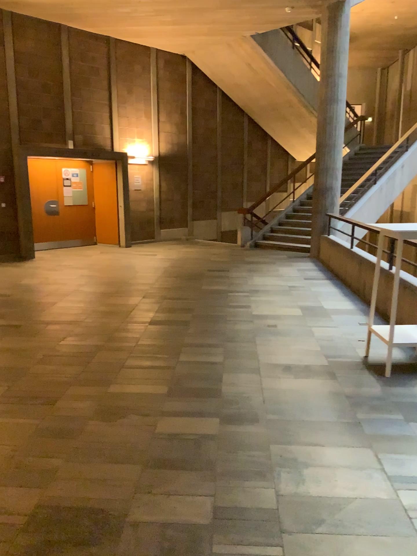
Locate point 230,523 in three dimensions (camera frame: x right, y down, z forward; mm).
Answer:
(102, 1140, 2096)

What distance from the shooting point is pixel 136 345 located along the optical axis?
172 inches

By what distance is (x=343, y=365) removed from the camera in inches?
154

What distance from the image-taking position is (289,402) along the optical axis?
3.26 m

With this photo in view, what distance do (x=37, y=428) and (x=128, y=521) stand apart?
108 cm

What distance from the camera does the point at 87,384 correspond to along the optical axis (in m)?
3.54

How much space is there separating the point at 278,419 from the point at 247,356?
1.11 m

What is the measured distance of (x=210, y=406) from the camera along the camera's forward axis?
3.19m

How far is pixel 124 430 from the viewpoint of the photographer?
9.43 ft

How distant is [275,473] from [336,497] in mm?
330

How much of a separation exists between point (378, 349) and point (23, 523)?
3.17 m

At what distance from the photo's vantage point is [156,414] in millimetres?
3070

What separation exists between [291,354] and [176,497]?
2136mm

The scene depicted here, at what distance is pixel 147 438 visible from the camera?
9.12 feet

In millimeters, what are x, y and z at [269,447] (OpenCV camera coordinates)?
(359, 1022, 2693)

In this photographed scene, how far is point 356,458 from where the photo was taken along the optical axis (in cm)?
259

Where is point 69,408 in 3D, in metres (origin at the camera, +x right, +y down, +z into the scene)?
(-0.94, 0.93, 3.16)
